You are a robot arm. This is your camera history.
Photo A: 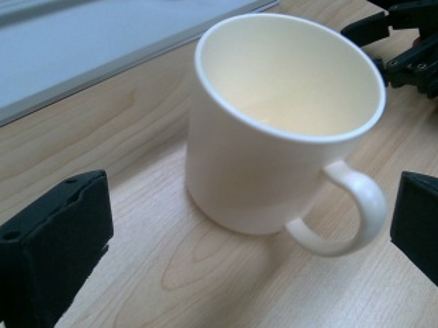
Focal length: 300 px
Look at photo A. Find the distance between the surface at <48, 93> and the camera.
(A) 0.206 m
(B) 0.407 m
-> (A) 0.206 m
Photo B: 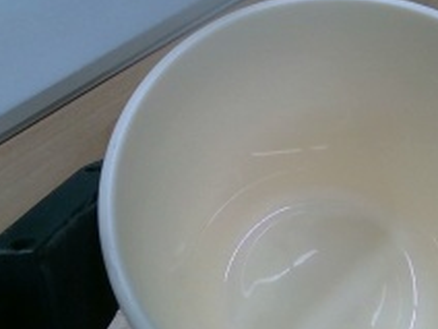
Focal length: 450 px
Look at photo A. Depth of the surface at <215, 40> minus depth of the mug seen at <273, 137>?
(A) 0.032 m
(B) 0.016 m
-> (A) 0.032 m
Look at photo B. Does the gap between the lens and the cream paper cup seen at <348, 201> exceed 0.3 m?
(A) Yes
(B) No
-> (B) No
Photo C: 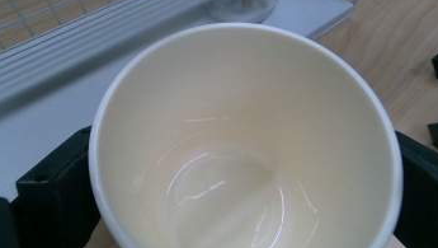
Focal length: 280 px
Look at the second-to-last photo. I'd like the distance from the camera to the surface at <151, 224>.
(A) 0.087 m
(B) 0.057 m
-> (A) 0.087 m
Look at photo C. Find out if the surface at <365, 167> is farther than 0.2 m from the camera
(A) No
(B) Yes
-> (A) No
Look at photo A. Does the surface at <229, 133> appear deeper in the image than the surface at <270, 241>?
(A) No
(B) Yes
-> (A) No
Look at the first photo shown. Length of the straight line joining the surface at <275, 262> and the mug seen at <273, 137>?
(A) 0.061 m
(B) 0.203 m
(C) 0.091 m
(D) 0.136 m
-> (C) 0.091 m
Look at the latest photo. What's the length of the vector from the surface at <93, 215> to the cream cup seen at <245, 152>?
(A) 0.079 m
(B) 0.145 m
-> (A) 0.079 m
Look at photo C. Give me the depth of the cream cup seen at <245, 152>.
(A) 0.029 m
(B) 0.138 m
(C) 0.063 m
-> (B) 0.138 m
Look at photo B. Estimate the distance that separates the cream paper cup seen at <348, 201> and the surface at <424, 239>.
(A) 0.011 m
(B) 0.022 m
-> (B) 0.022 m
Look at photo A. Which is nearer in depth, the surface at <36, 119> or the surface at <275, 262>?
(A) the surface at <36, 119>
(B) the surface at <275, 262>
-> (B) the surface at <275, 262>
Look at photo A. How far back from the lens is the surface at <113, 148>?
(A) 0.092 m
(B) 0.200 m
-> (B) 0.200 m
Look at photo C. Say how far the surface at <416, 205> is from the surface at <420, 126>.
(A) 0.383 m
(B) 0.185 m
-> (B) 0.185 m
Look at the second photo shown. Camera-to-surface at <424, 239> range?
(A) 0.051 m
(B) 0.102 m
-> (B) 0.102 m
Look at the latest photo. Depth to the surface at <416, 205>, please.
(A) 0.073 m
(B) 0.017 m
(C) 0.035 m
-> (A) 0.073 m
